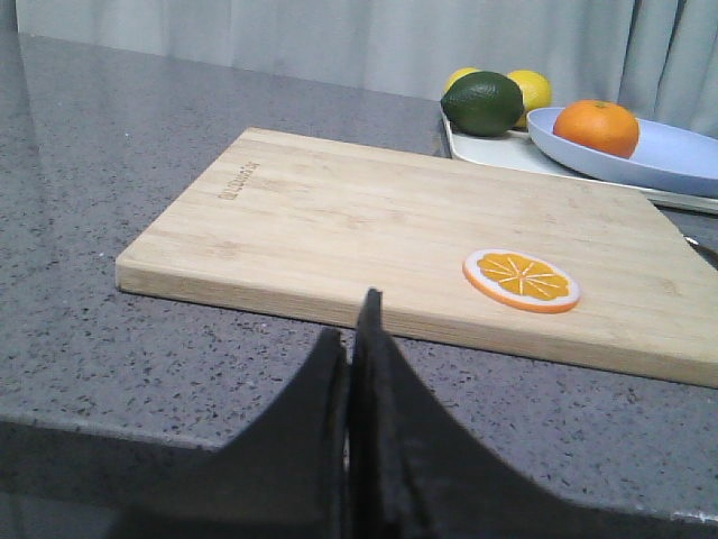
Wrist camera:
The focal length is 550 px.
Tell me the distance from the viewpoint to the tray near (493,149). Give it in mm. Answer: approximately 569 millimeters
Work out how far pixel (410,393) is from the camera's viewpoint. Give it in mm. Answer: approximately 88 millimeters
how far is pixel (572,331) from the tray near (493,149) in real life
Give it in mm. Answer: approximately 347 millimeters
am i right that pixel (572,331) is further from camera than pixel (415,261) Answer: no
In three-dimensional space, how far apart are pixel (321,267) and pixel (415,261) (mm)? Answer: approximately 53 millimeters
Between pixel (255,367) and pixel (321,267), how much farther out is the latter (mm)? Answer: approximately 48 millimeters
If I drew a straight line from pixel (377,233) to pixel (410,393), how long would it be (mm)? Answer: approximately 232 millimeters
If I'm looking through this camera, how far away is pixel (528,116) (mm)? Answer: approximately 580 millimeters
